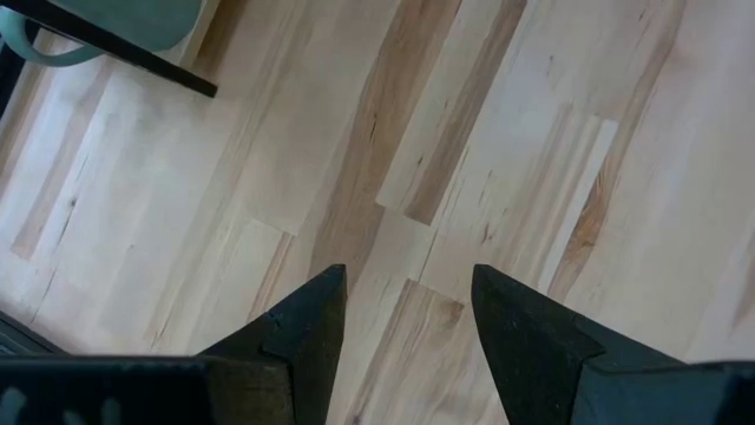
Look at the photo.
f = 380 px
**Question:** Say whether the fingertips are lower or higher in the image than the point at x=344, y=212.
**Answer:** Lower

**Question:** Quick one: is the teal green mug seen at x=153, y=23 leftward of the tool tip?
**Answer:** Yes

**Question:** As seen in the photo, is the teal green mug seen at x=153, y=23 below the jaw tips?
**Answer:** No

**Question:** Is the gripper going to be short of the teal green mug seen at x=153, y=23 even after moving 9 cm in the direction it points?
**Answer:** Yes

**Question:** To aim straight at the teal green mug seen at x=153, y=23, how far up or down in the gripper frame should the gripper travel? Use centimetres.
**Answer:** 8.9 up

